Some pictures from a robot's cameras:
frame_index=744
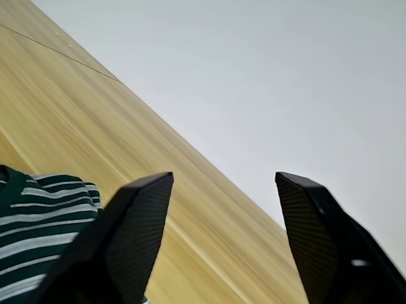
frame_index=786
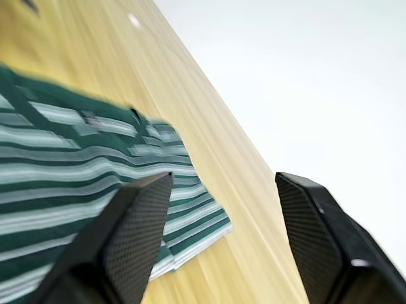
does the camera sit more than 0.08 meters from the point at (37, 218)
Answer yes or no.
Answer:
yes
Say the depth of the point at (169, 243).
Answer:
around 0.214 meters
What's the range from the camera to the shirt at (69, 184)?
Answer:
around 0.173 meters
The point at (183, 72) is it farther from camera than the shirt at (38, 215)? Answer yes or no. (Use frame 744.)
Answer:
yes
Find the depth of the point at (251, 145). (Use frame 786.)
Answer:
around 0.685 meters
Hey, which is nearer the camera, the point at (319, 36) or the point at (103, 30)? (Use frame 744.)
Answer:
the point at (319, 36)
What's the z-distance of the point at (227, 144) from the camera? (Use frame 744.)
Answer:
around 0.620 meters
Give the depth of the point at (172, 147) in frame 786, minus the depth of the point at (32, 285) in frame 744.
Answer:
0.167 meters
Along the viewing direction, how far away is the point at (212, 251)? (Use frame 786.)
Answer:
around 0.256 meters
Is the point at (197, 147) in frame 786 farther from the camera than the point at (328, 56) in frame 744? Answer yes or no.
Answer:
no
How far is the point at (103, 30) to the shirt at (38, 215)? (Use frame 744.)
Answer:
around 0.661 meters
